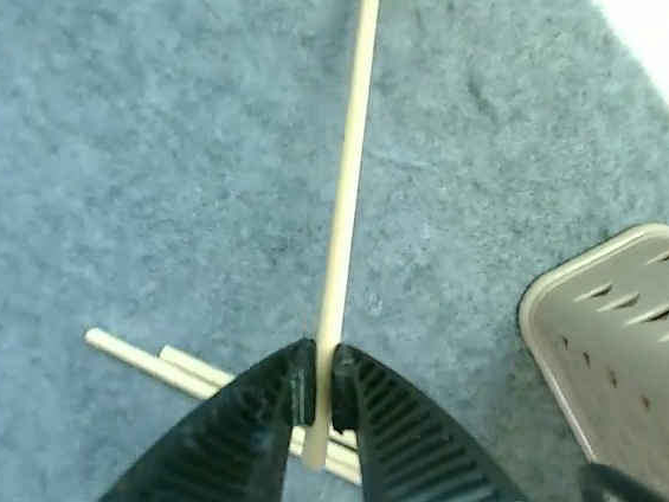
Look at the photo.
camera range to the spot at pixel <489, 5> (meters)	0.192
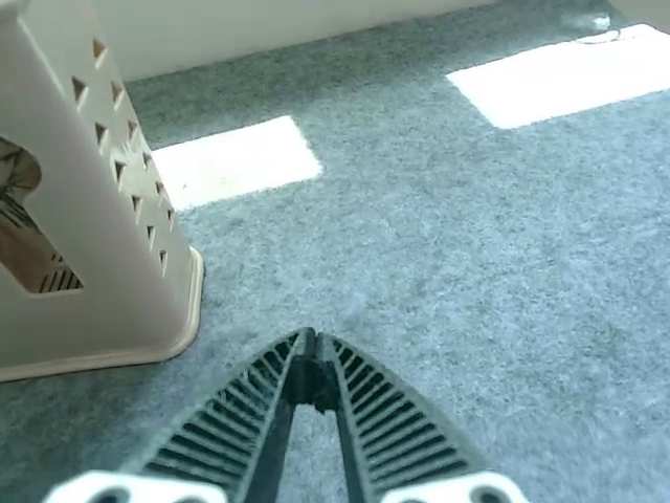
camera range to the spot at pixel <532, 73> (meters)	0.397
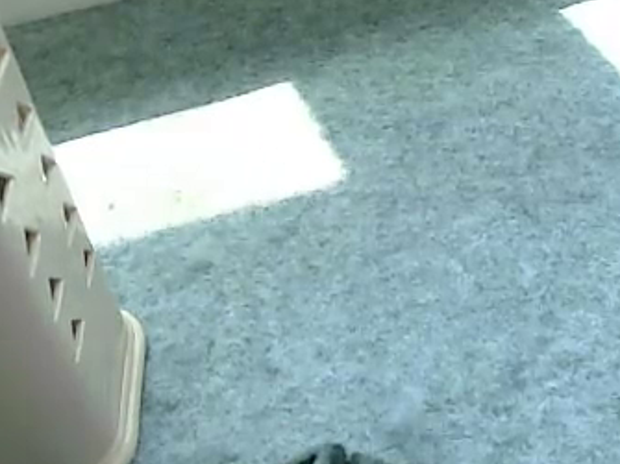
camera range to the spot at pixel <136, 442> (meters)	0.253
